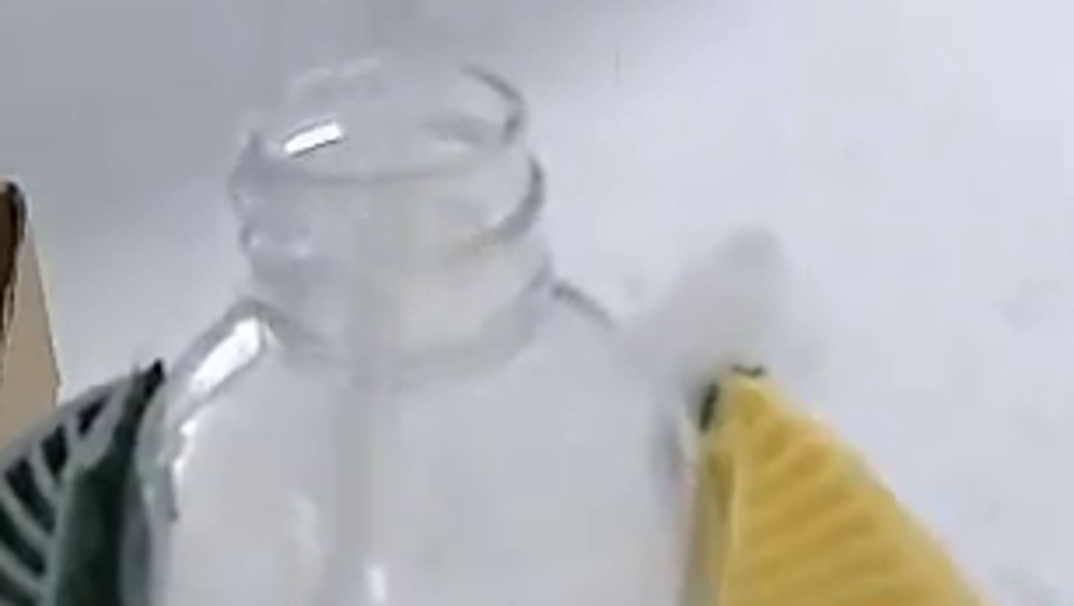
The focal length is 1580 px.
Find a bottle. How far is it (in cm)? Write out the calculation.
Position in the image: (418, 488)
Edges: (138, 500), (687, 500)
Size in the image = 687 - 138 = 549 px
Physical size ≈ 3.9 cm
Depth = focal length × physical size / size in the image = 1580 × 3.9 / 549 = 11.2 cm
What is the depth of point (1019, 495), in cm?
29.5
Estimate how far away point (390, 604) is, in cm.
10.4
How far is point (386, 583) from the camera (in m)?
0.104
